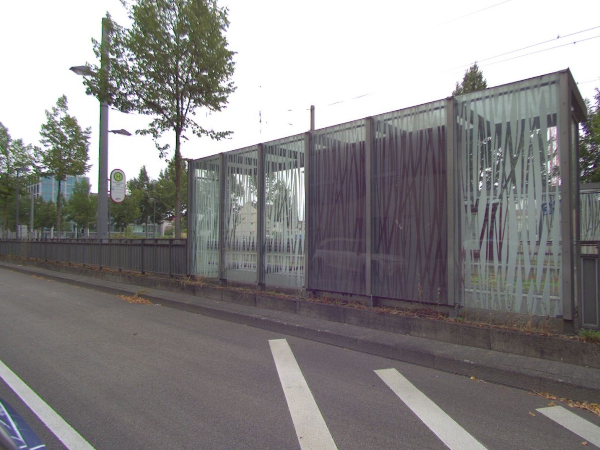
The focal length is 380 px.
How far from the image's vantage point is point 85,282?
37.1 feet

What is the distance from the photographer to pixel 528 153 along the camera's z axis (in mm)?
4103

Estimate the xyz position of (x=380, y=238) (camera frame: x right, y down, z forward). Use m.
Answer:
(1.17, 0.19, 5.48)

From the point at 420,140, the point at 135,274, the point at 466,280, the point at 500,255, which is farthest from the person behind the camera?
the point at 135,274

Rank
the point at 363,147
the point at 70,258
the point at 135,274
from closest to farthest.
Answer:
the point at 363,147
the point at 135,274
the point at 70,258

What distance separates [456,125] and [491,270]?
1765mm

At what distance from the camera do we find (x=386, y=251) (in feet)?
17.7

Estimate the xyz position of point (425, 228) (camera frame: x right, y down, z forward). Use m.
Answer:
(1.67, 0.05, 5.02)

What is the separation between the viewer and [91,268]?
12920mm

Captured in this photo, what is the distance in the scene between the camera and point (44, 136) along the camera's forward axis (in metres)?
16.1

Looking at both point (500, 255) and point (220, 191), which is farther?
point (220, 191)

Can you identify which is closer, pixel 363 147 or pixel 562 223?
pixel 562 223

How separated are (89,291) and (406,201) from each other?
904 centimetres

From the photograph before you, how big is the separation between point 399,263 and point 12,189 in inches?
1004

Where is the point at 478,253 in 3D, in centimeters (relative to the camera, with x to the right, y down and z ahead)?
(210, 33, 441)

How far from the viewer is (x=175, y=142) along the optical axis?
32.7ft

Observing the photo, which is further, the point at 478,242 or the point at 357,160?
the point at 357,160

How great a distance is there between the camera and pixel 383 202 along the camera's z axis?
5414 millimetres

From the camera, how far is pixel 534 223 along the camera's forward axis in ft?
13.3

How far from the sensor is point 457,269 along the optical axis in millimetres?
4615

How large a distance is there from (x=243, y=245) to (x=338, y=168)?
8.65ft

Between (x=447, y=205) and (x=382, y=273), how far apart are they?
1299mm

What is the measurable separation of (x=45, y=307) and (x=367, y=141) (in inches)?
292
